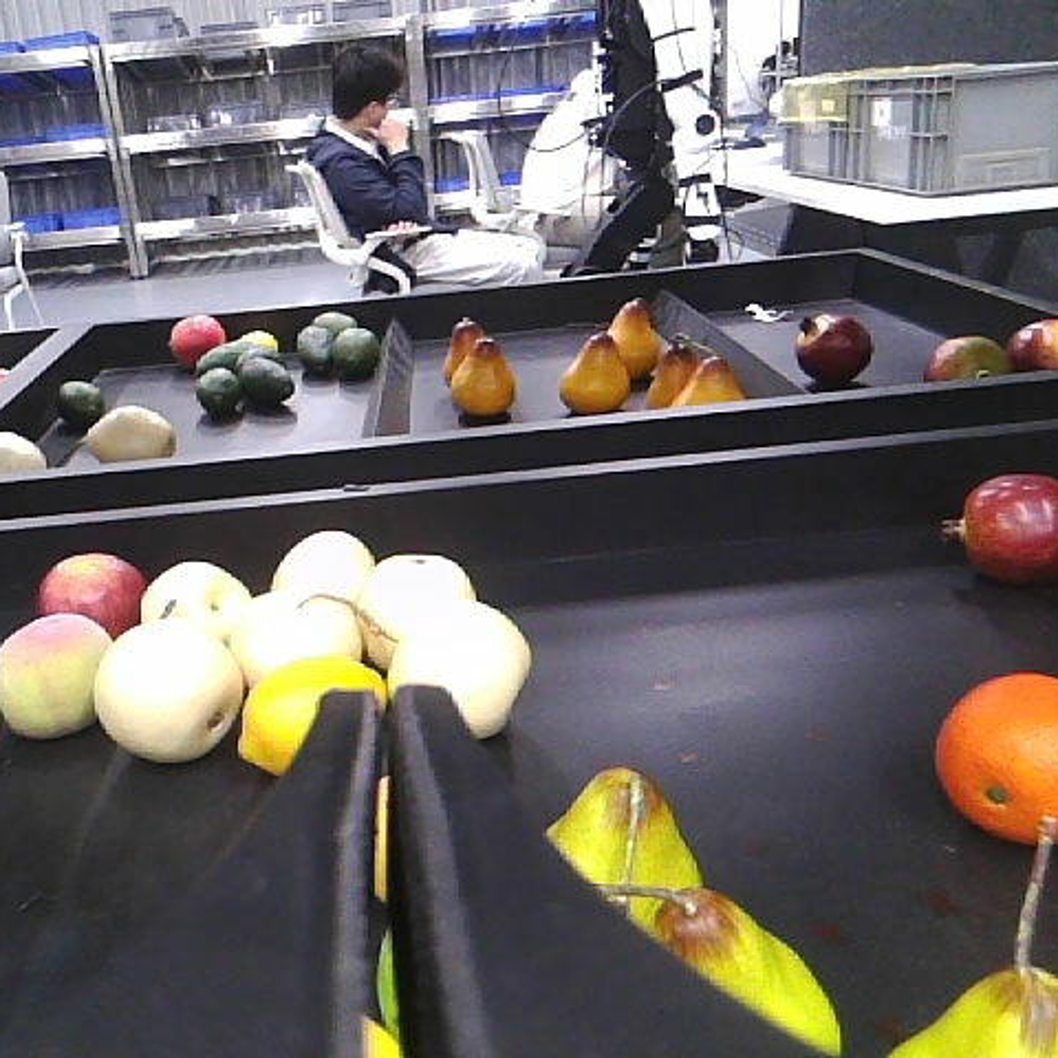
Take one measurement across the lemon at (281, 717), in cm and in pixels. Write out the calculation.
True size ≈ 8.2 cm
Edges: (239, 747), (360, 663)
Size in the image = √((360 − 239)² + (747 − 663)²) = 147 px
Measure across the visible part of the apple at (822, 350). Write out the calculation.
True size ≈ 7.8 cm
Edges: (796, 350), (871, 350)
Size in the image = 871 − 796 = 75 px
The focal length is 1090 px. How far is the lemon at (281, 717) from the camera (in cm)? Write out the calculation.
Distance from the camera = focal length × true size / size in the image = 1090 × 8.2 / 147 = 60.8 cm
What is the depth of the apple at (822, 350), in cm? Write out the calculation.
Distance from the camera = focal length × true size / size in the image = 1090 × 7.8 / 75 = 113.4 cm
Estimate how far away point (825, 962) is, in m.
0.463
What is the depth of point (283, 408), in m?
1.364
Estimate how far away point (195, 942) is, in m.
0.071
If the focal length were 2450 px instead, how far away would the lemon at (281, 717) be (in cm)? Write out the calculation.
Distance from the camera = focal length × true size / size in the image = 2450 × 8.2 / 147 = 136.7 cm
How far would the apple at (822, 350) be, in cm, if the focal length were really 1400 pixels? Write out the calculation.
Distance from the camera = focal length × true size / size in the image = 1400 × 7.8 / 75 = 145.6 cm
